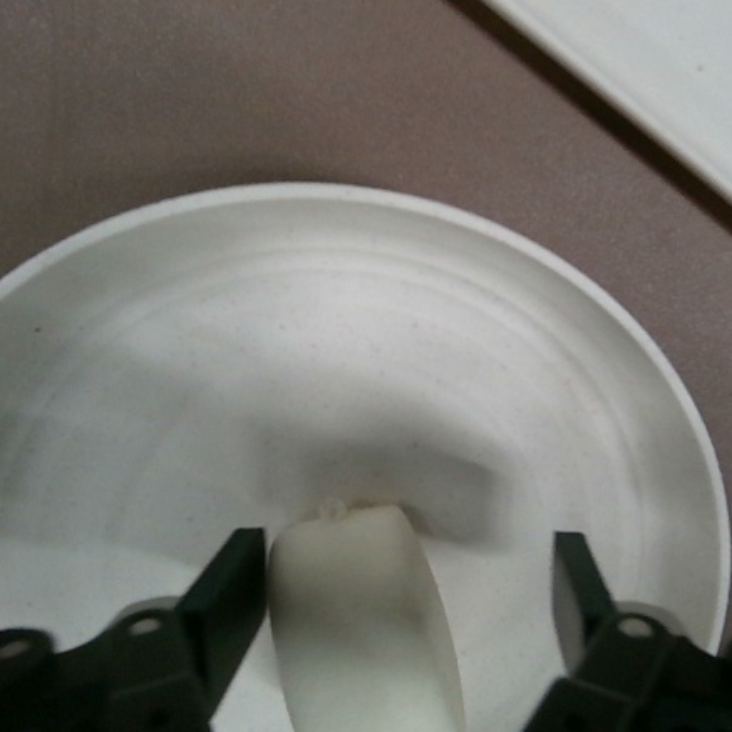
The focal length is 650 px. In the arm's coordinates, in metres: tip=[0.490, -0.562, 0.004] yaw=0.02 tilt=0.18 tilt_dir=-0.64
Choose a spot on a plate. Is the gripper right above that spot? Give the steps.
Plate: pixel (218, 362)
Spot straight below the gripper: (408, 582)
Gap right in the image ≈ -0.042 m
Gap up in the image ≈ 0.059 m
Image right, in the arm's axes = (cos(yaw), sin(yaw)) = (cos(0.02), sin(0.02)) = (1.000, 0.020)
Image up, in the arm's axes = (-sin(yaw), cos(yaw)) = (-0.020, 1.000)
Move = gap right × image right + gap up × image up = -0.042 × (1.000, 0.020) + 0.059 × (-0.020, 1.000) = (-0.043, 0.058) m
Goal = tip + move = (0.490, -0.562) + (-0.043, 0.058) = (0.447, -0.504) m
Length of the move = √((-0.043)² + 0.058²) = 0.072 m
Lined up (within 0.02 m)? 0.072 ≥ 0.02, so no
